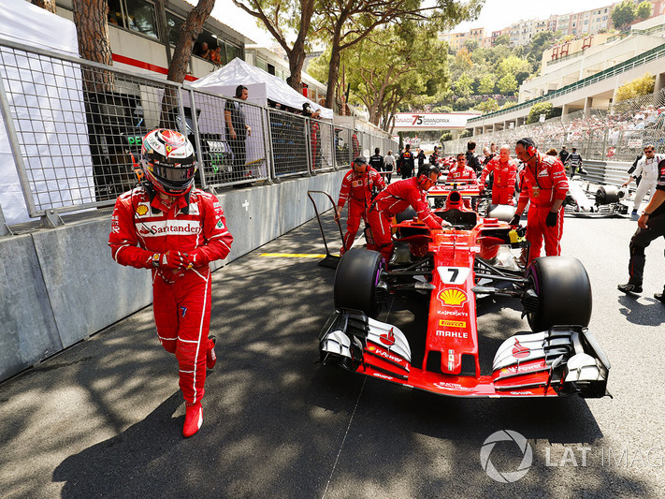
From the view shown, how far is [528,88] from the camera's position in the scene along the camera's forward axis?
7063 centimetres

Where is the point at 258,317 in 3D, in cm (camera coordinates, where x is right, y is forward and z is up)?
(-79, 408, -73)

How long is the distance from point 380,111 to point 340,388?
131 ft

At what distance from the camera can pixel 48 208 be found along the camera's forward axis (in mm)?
3427

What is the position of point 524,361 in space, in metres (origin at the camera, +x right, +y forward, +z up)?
(1.27, 2.53, -0.74)

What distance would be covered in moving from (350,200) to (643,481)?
16.3 ft

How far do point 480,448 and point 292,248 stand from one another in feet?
17.0

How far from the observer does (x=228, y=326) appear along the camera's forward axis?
389 cm

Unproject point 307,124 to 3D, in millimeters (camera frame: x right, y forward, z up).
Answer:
(-628, 9548, 3129)

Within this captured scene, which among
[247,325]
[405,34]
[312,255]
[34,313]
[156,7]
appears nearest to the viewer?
[34,313]

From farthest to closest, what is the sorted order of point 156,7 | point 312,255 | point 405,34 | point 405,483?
point 405,34 > point 156,7 > point 312,255 > point 405,483

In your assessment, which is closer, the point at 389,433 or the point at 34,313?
the point at 389,433

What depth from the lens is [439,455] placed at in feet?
7.27

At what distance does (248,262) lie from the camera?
6139mm

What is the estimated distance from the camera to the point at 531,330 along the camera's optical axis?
351 cm

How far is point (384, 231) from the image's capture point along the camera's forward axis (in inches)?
214

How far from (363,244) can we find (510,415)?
496cm

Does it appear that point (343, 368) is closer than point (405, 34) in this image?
Yes

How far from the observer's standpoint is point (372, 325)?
2.95 metres

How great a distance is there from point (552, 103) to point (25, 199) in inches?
2301

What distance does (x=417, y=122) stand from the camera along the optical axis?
61480 millimetres

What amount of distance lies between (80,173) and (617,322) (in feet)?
18.3

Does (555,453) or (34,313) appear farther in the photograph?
(34,313)
